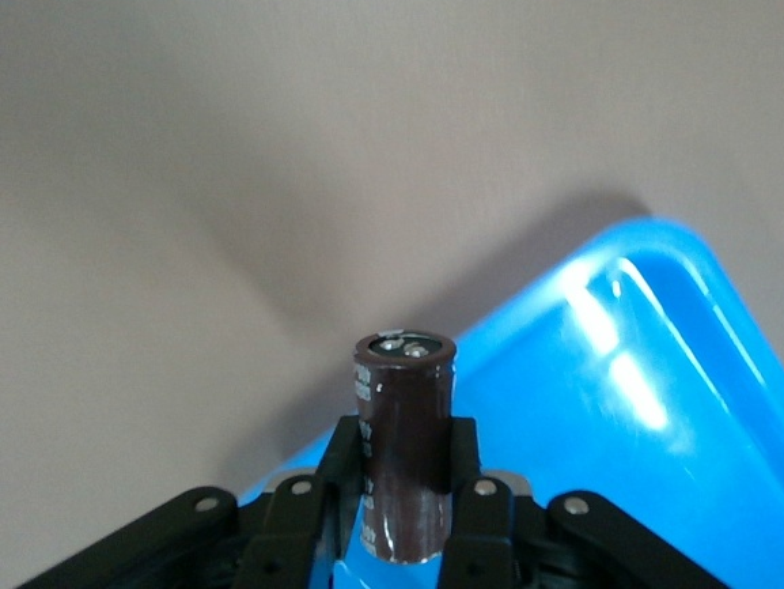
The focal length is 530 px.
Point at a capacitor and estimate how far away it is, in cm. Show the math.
Position in the image: (402, 367)
Edge pixels: (404, 331), (404, 562)
Size in pixels = 562 - 331 = 231 px
Actual size: about 6.4 cm
Distance = focal length * actual size / size in pixels = 530 * 6.4 / 231 = 14.7 cm
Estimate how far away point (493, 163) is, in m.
0.24
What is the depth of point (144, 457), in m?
0.26
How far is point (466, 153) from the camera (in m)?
0.24
